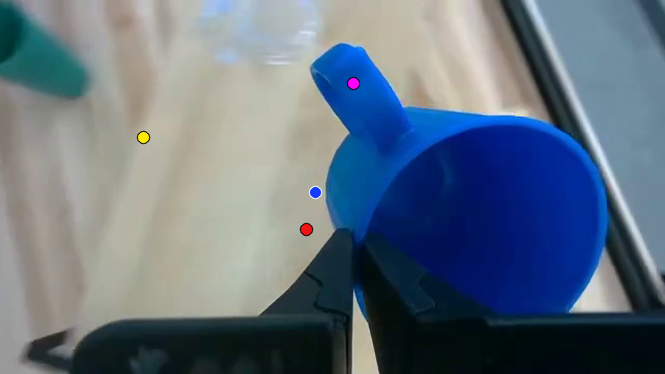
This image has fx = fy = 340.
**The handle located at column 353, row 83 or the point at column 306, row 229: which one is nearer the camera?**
Measured from the camera, the closer of the handle located at column 353, row 83 and the point at column 306, row 229 is the handle located at column 353, row 83.

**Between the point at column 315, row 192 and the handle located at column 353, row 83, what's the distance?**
Between the point at column 315, row 192 and the handle located at column 353, row 83, the distance is 15.7 cm.

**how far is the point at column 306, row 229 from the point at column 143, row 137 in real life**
The 3D distance between the point at column 143, row 137 and the point at column 306, row 229 comes to 14.5 cm.

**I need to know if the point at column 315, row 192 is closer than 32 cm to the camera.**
Yep

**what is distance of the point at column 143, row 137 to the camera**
The distance between the camera and the point at column 143, row 137 comes out to 26.0 cm.

